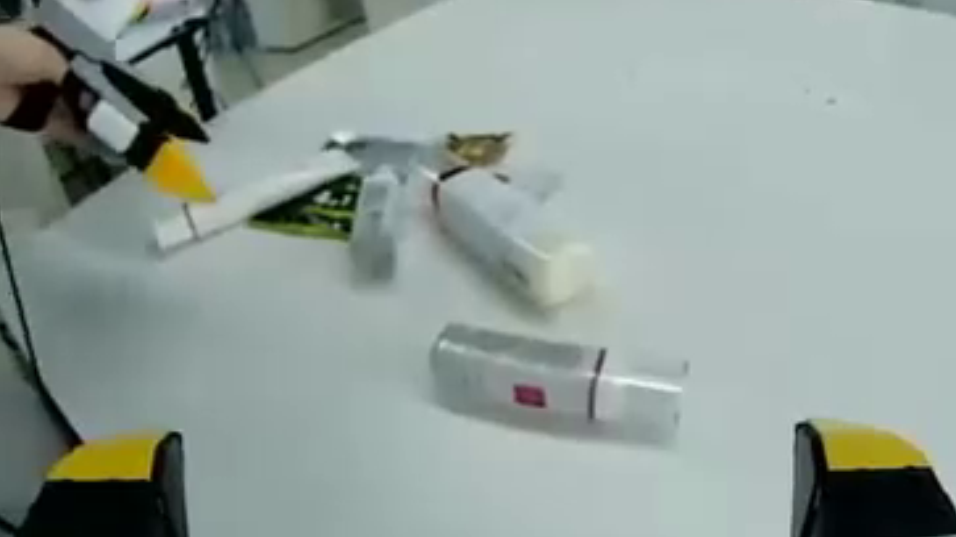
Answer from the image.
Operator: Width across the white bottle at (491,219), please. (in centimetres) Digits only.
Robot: 5.0
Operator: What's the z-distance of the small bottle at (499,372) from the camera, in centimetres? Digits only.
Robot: 25.3
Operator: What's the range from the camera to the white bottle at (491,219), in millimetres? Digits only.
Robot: 339
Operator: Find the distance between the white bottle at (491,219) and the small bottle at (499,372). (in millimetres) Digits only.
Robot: 110
